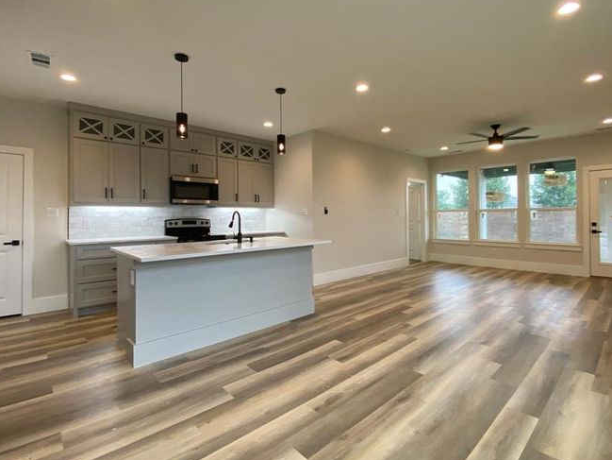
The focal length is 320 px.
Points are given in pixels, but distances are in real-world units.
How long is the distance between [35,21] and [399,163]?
668cm

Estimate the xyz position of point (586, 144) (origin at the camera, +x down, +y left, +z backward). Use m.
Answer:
(-1.71, -5.52, -6.24)

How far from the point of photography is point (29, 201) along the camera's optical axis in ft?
13.9

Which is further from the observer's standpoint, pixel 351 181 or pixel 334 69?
pixel 351 181

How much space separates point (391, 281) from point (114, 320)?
173 inches

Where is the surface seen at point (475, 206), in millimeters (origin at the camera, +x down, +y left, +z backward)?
(-592, -4108, -7757)

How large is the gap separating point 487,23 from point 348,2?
46.9 inches

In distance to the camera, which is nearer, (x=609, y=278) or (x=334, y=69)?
(x=334, y=69)

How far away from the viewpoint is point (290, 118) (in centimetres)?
498

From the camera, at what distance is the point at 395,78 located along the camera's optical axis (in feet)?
11.6

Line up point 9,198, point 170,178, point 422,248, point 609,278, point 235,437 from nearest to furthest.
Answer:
1. point 235,437
2. point 9,198
3. point 170,178
4. point 609,278
5. point 422,248

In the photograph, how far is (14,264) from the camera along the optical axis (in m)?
4.20

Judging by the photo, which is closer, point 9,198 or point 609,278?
point 9,198

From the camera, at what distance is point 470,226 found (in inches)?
310

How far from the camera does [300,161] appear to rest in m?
5.90

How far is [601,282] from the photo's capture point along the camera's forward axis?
19.1 feet

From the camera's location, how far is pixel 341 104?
4.37 meters

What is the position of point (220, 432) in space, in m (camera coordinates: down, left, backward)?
(1.20, 0.51, -2.00)

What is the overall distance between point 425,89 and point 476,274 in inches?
171

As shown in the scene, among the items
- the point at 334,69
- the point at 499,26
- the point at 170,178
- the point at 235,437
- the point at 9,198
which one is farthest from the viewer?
the point at 170,178

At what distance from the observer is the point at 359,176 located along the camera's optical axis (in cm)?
656

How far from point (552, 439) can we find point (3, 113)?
20.7 feet

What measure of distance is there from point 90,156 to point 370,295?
14.9ft
